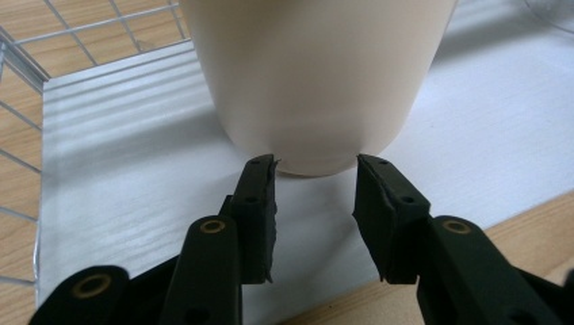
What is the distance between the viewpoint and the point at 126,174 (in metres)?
0.13

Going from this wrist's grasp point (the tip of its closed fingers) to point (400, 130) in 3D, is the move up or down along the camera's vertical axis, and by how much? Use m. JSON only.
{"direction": "up", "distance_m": 0.022}

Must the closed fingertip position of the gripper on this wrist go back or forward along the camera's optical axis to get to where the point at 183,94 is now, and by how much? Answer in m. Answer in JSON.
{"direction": "forward", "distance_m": 0.035}

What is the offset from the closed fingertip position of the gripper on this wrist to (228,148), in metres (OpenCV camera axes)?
(-0.036, -0.014, 0.020)

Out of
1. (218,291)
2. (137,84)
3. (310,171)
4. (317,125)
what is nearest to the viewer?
(218,291)

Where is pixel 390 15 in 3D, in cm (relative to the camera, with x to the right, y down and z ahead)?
(2.4, -3.5, 6.9)

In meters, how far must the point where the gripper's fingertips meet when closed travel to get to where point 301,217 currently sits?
0.02

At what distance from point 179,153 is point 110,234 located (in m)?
0.04

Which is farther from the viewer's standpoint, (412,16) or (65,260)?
(65,260)

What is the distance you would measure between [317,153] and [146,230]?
0.243ft

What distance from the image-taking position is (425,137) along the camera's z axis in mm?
132

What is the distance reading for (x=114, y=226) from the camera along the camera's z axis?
0.387 feet

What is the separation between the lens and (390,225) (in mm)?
72

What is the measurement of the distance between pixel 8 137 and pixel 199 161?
116mm

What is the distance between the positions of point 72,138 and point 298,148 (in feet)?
0.38

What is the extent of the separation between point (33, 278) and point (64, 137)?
0.206 feet

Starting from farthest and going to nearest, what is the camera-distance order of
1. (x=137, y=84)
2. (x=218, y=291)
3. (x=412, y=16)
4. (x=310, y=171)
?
(x=137, y=84), (x=310, y=171), (x=412, y=16), (x=218, y=291)

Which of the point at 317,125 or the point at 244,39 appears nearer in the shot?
the point at 244,39

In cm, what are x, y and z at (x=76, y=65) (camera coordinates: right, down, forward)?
(-13.2, -6.1, 18.2)

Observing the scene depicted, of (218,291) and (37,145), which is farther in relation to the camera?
(37,145)

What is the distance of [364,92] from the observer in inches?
3.51

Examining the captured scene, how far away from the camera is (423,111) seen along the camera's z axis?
139 millimetres

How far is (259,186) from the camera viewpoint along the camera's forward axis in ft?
0.26

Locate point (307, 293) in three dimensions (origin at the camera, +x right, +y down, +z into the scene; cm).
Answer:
(0.7, 4.7, 10.5)

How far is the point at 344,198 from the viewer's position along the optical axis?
121 millimetres

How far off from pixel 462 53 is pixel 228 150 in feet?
0.44

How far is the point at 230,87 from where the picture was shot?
9.3cm
